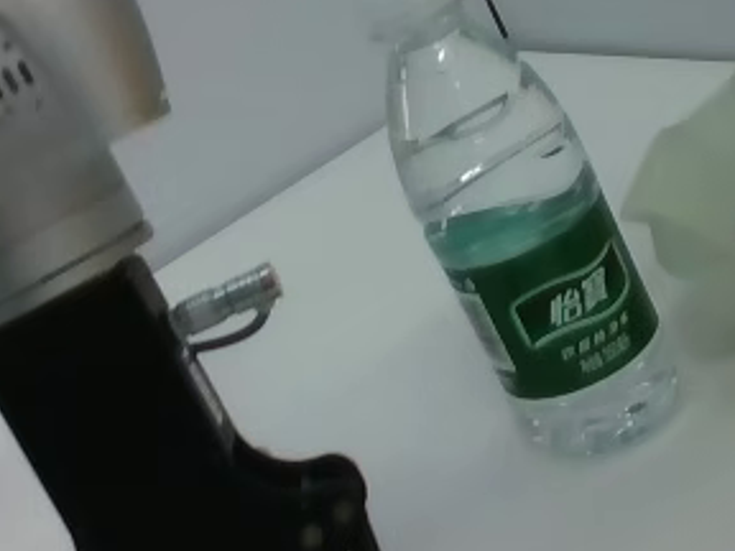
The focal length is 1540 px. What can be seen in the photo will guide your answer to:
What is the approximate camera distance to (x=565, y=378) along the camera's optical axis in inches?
20.04

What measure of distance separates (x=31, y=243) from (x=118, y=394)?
42 mm

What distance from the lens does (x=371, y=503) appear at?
0.573 meters

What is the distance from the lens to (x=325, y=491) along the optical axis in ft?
1.249

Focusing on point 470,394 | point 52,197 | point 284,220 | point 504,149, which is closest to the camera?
point 52,197

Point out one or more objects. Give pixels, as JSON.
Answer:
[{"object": "water bottle", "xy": [524, 246]}]

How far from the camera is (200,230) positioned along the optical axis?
0.952m

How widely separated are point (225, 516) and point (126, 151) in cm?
58.3

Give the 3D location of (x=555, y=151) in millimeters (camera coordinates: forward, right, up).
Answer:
(489, 60, 40)

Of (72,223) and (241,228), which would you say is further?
(241,228)

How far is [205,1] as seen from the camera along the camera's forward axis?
93.2 cm

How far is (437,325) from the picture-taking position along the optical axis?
682mm

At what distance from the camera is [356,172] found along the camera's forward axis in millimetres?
931

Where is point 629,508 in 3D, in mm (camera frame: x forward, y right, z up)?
(492, 84, -75)

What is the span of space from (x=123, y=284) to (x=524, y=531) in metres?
0.205

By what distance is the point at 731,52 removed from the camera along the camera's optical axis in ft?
2.630

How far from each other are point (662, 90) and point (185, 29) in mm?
293

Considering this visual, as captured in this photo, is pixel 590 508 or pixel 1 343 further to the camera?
pixel 590 508
